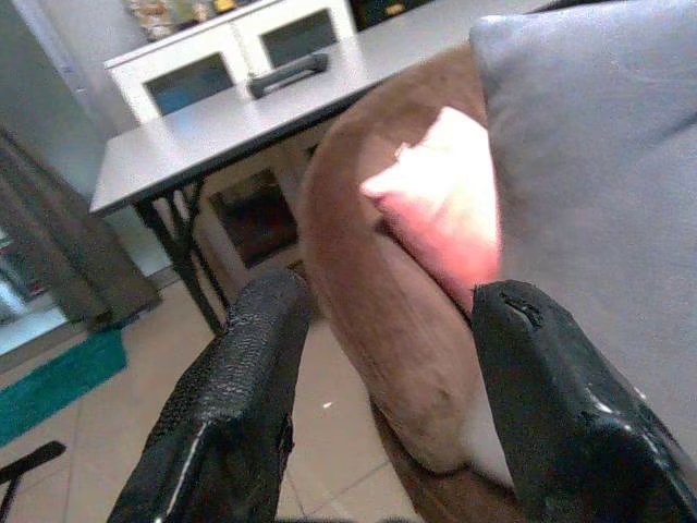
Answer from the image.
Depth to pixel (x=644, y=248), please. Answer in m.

0.231

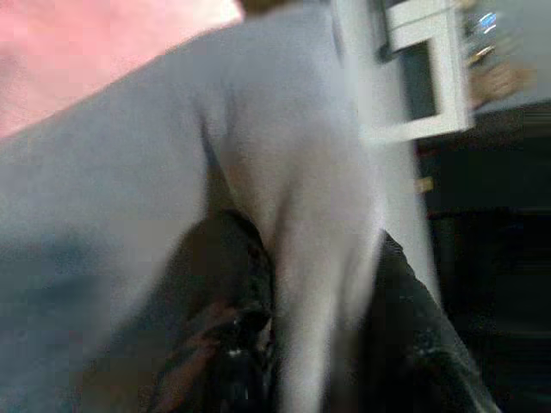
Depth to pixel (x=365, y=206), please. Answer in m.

0.065

